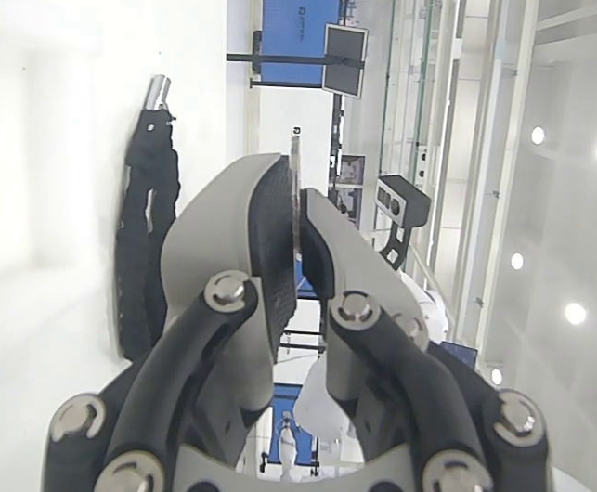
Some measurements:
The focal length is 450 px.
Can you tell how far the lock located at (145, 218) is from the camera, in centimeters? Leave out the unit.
42.6

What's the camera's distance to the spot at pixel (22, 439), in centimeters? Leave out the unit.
29.9

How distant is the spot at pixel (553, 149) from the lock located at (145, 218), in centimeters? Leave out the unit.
573.4

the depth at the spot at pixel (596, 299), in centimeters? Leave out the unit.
476.5

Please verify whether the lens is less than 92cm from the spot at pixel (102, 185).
Yes

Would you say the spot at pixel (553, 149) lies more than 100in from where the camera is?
Yes

